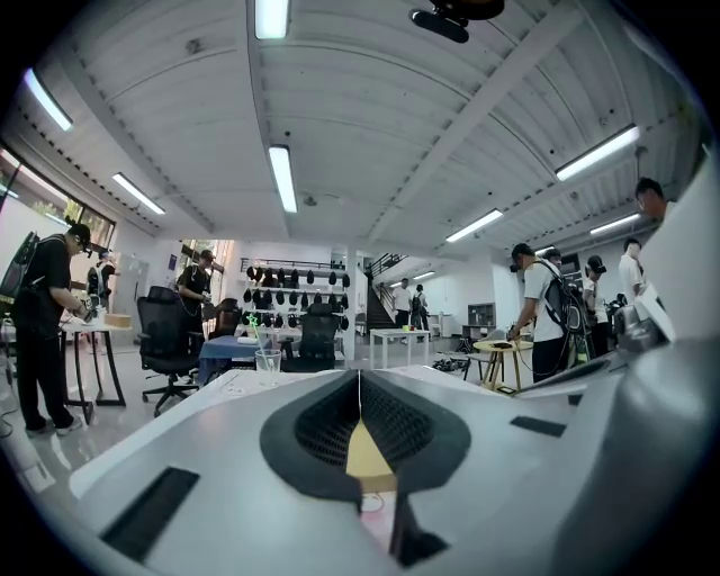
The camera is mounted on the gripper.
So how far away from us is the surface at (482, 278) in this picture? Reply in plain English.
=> The depth of the surface at (482, 278) is 4.38 meters.
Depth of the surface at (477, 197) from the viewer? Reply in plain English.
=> From where the picture was taken, the surface at (477, 197) is about 2.36 meters away.
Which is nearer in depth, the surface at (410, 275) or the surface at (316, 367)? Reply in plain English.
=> For the surface at (410, 275) versus the surface at (316, 367), closer to the camera is the surface at (316, 367).
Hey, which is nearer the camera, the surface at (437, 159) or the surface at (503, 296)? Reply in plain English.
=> Of the surface at (437, 159) and the surface at (503, 296), nearest the camera position is the surface at (437, 159).
